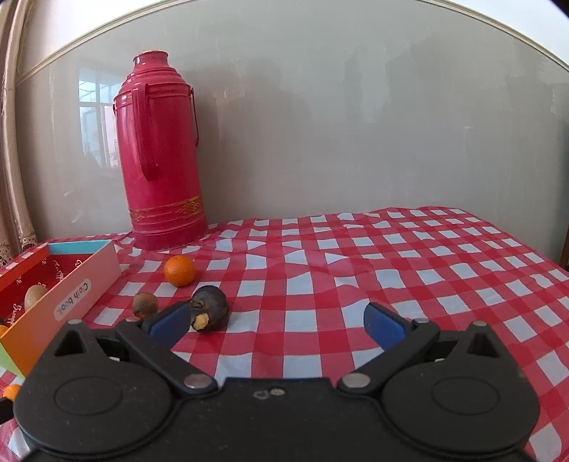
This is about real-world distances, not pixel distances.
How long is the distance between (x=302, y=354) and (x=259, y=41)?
1.813 ft

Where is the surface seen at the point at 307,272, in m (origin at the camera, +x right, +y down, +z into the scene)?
(0.028, 0.050, 0.320)

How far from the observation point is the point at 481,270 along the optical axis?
0.924 feet

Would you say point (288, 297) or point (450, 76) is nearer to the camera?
point (288, 297)

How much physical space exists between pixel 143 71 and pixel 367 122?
0.44m

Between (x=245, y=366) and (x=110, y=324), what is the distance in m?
0.17

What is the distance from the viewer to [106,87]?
0.46 m

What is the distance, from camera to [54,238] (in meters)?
0.58

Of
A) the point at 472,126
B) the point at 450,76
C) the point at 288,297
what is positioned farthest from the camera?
the point at 472,126

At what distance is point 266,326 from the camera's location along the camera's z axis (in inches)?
9.33

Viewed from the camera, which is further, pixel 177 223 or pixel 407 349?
pixel 177 223

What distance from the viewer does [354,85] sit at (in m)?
0.48

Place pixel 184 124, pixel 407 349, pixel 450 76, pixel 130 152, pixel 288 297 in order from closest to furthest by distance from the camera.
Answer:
1. pixel 407 349
2. pixel 288 297
3. pixel 130 152
4. pixel 184 124
5. pixel 450 76

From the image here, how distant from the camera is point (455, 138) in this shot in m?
0.51

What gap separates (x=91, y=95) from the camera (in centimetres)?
46.4

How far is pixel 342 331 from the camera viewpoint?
0.22m

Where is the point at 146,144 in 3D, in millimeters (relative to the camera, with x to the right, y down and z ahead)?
(-209, -133, 353)

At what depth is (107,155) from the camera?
0.52m

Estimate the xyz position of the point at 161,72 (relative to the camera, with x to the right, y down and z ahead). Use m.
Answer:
(-0.202, -0.268, 0.356)

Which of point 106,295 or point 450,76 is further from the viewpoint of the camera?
point 450,76

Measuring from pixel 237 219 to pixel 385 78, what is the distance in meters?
0.44

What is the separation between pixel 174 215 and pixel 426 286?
0.39 m

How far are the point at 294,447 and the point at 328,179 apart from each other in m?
0.54
